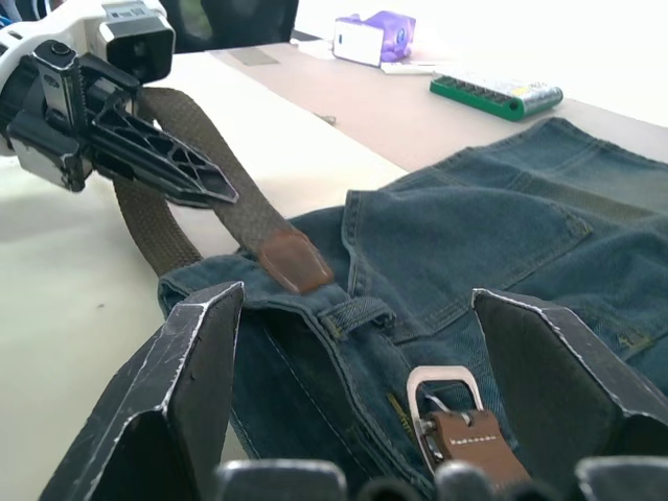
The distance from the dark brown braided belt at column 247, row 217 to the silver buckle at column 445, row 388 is 12.9 cm.
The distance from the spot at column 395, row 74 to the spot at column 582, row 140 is 30.7 cm.
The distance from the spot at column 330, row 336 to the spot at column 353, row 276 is 6.3 cm.
